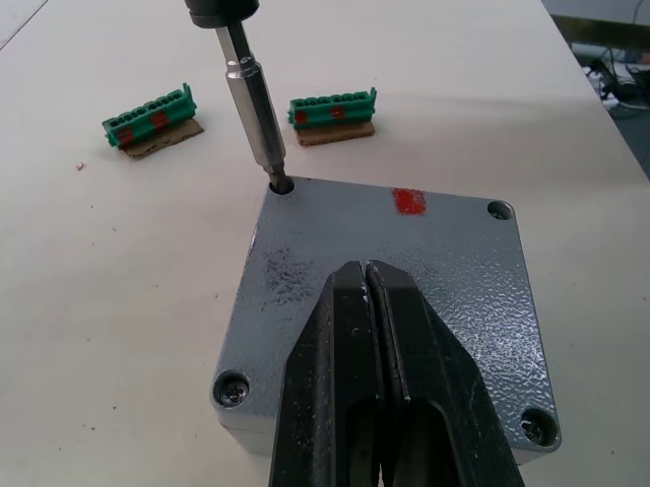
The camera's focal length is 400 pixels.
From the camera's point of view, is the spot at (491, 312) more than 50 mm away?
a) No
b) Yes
b) Yes
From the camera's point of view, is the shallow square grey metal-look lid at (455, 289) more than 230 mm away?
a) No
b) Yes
a) No
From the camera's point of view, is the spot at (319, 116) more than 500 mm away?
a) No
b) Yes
a) No
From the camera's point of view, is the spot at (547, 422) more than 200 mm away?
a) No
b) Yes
a) No
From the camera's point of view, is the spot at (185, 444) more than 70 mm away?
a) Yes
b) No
a) Yes
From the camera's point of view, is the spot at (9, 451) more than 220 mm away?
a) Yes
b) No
b) No
